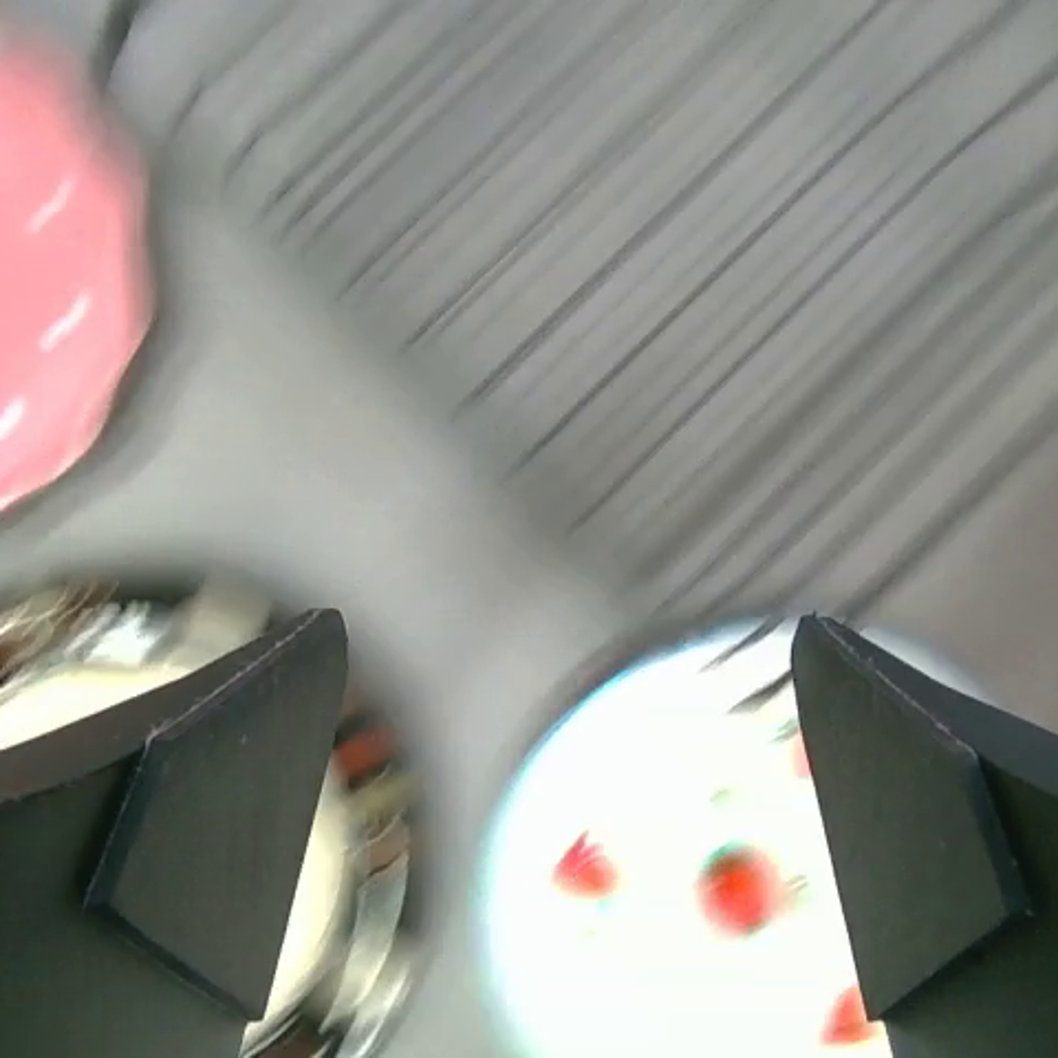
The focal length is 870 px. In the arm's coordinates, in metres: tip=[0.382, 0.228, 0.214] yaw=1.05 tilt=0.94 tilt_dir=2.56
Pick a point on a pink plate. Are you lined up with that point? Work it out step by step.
Pink plate: pixel (12, 292)
Spot straight below the gripper: (529, 605)
Gap right in the picture ≈ -0.194 m
Gap up in the picture ≈ 0.116 m
Picture right, in the arm's axes = (cos(yaw), sin(yaw)) = (cos(1.05), sin(1.05)) = (0.498, 0.867)
Picture up, in the arm's axes = (-sin(yaw), cos(yaw)) = (-0.867, 0.498)
Move = gap right · picture right + gap up · picture up = -0.194 · (0.498, 0.867) + 0.116 · (-0.867, 0.498) = (-0.197, -0.110) m
Target = tip + move = (0.382, 0.228) + (-0.197, -0.110) = (0.185, 0.118) m
Distance to move = √((-0.197)² + (-0.110)²) = 0.226 m
Lined up (within 0.02 m)? 0.226 ≥ 0.02, so no
